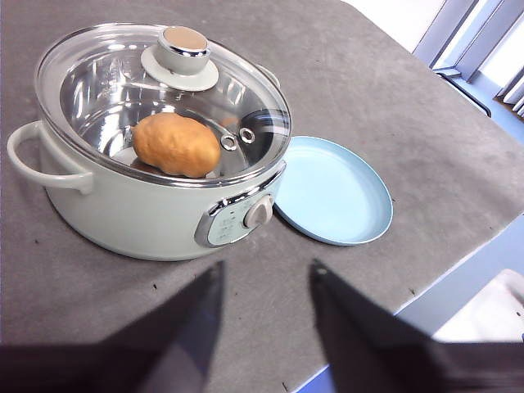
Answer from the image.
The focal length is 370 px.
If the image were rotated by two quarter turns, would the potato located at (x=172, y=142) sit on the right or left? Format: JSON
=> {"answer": "right"}
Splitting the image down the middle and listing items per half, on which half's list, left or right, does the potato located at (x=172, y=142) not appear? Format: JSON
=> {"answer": "right"}
